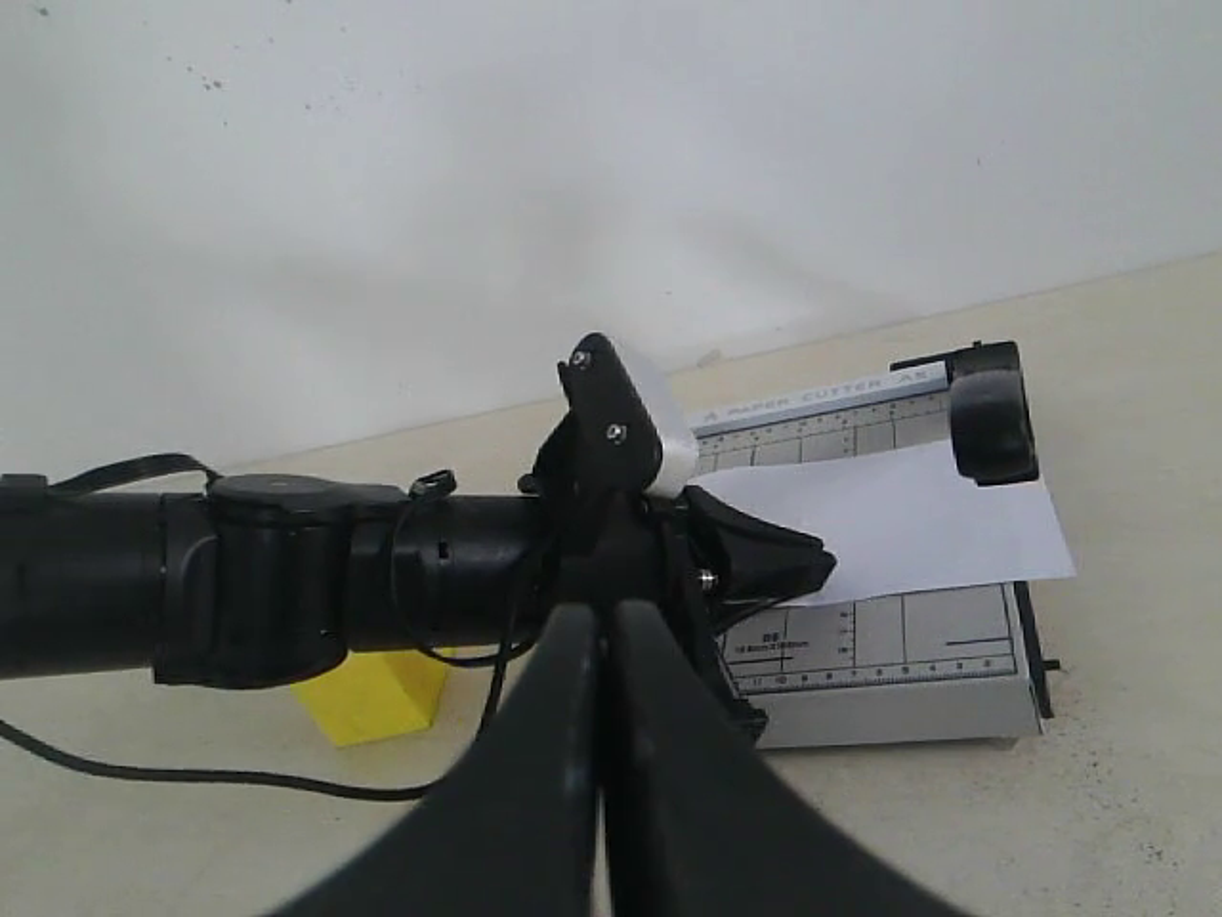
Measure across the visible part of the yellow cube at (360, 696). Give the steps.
True size ≈ 7.1 cm
Endpoints: (306, 707), (441, 682)
Size in the image = √((441 − 306)² + (707 − 682)²) = 137 px
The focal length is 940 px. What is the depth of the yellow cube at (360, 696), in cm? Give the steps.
Depth = focal length × true size / size in the image = 940 × 7.1 / 137 = 48.7 cm
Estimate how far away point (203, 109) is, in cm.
71.2
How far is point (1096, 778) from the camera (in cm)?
34.3
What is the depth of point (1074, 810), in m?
0.34
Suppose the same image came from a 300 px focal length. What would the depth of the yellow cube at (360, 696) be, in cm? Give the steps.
Depth = focal length × true size / size in the image = 300 × 7.1 / 137 = 15.5 cm
